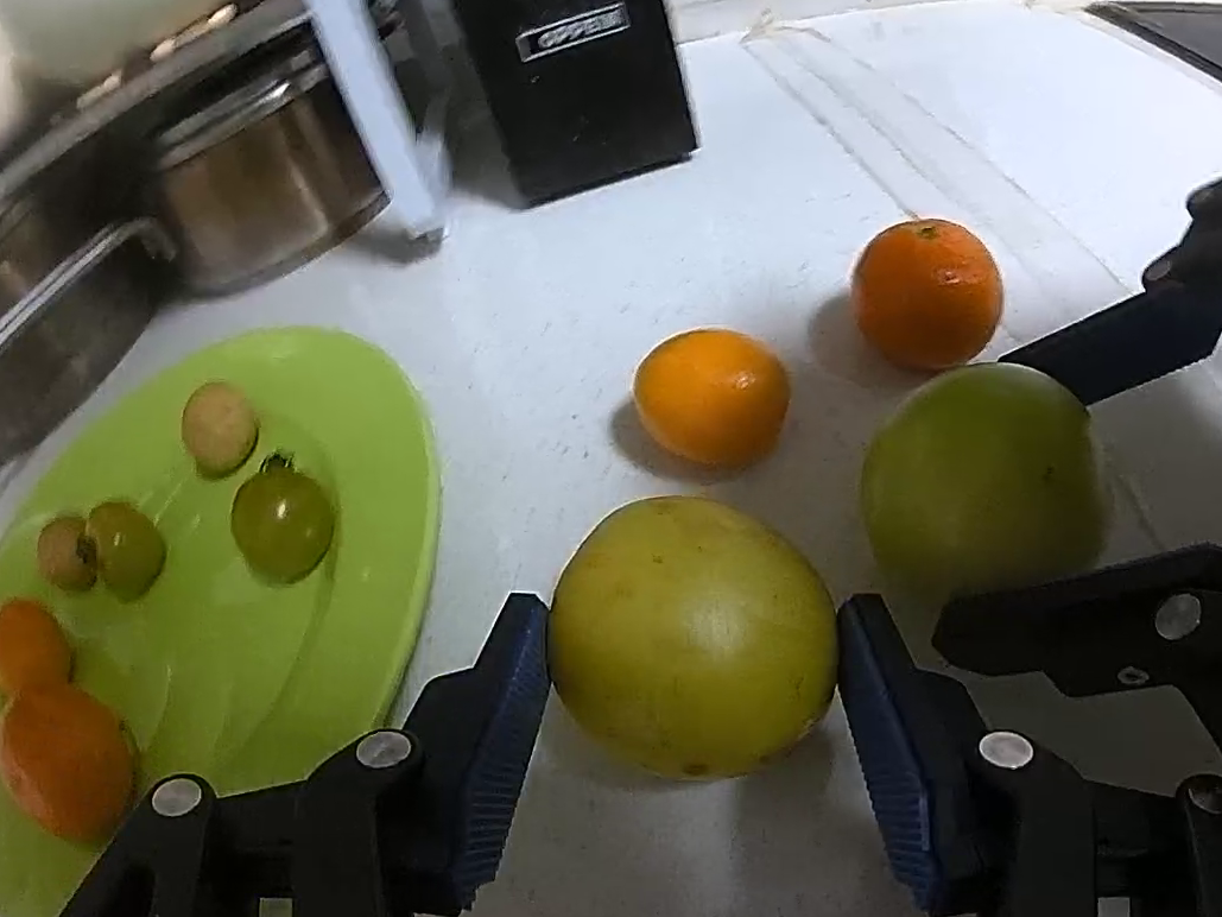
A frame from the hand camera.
Pretend the robot grabs the yellow-green fruit near 690,625 and brings it to the lime-green plate near 235,678. Does the gripper carry it left or right in the frame? -> left
Is the yellow-green fruit near 690,625 skinnier than 10 cm? Return a boolean. -> true
The lime-green plate near 235,678 doesn't move, so does the yellow-green fruit near 690,625 have to travel farther from the camera or closer to the camera to get to it? -> farther
